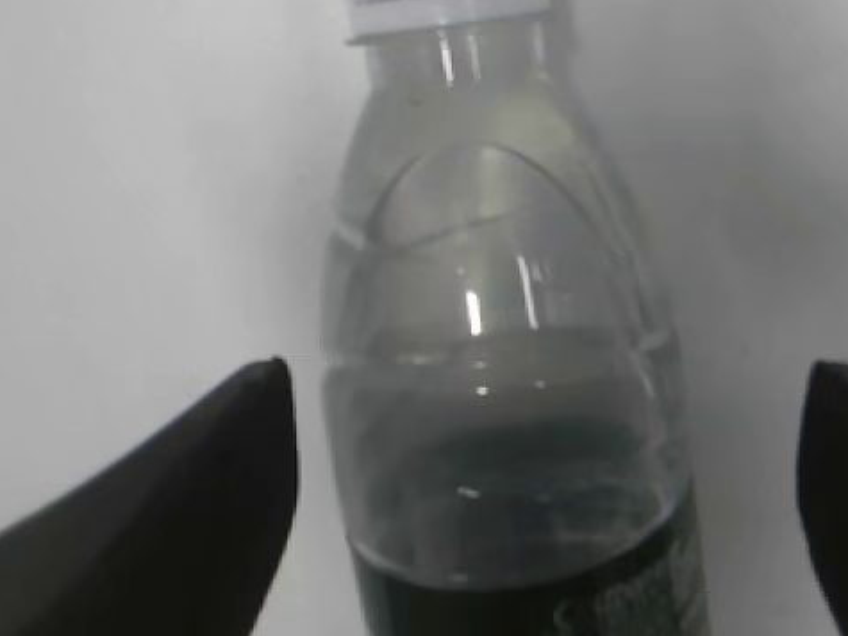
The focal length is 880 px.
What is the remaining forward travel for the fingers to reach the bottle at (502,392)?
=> Around 1.2 centimeters to go.
